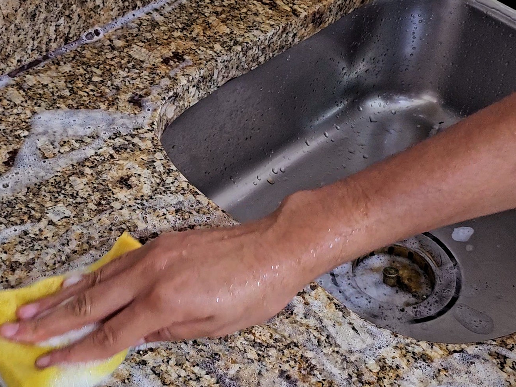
**Question:** Estimate the distance from the camera to the drain strainer near (400, 282).
**Answer:** Approx. 75.7 cm

**Question:** Does the surface at (141, 313) fall at a range of less than 28 cm from the camera?
**Answer:** No

**Question:** Which is nearer to us in this shot, the surface at (497, 143) or the surface at (319, 142)?
**Answer:** The surface at (497, 143)

**Question:** Find the distance between the surface at (111, 314) and the camera.
**Answer:** Approx. 52.8 cm

**Question:** How long would a straight line from the drain strainer near (400, 282) to the surface at (111, 314) be?
**Answer:** Approx. 31.3 cm

